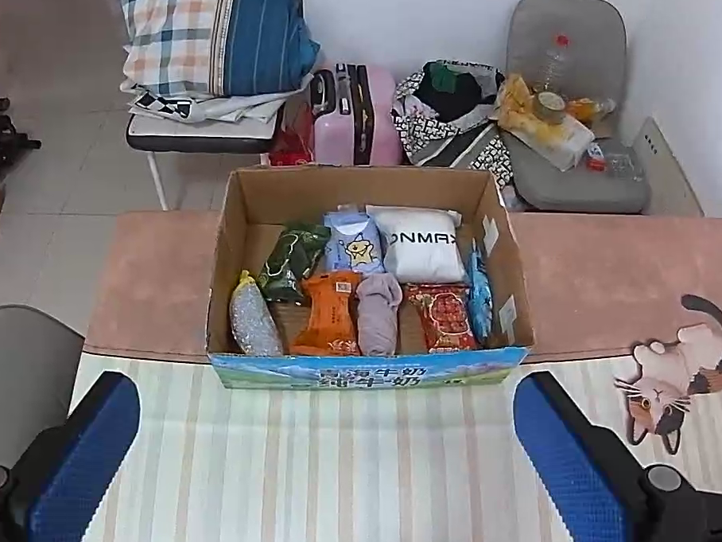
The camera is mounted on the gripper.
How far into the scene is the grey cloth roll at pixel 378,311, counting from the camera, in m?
0.561 meters.
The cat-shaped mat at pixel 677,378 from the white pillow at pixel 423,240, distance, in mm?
432 millimeters.
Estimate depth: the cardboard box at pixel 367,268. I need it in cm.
61.9 centimeters.
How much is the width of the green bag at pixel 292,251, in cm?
6.2 centimeters.
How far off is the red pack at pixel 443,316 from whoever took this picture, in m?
0.561 meters.
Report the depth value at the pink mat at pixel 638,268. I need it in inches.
25.8 inches.
